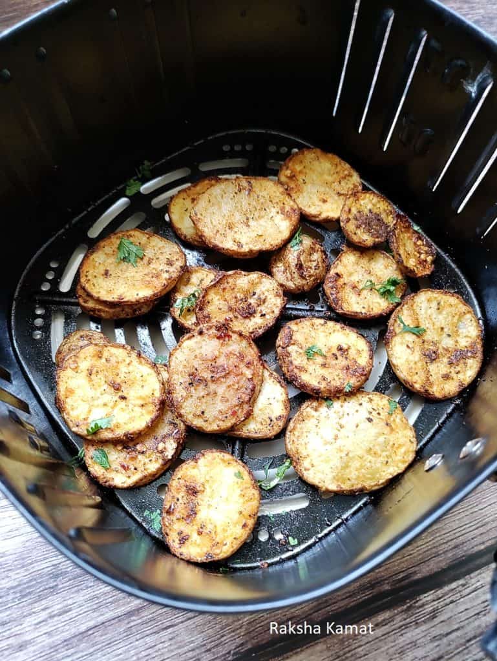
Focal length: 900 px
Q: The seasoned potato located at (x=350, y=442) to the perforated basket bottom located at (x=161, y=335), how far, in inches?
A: 4.3 inches
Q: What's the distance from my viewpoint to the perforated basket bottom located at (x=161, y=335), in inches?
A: 17.8 inches
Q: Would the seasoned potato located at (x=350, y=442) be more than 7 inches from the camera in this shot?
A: yep
